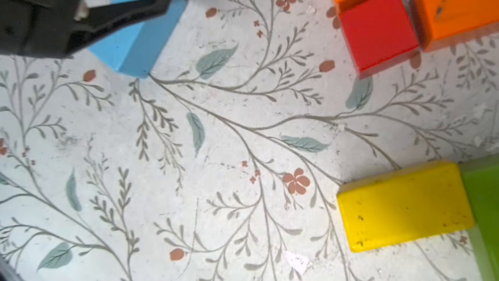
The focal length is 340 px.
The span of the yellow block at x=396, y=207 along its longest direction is 5.8 cm.
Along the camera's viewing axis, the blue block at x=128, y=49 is 20.1 cm out.
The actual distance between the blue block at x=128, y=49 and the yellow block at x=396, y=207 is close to 17.1 cm.
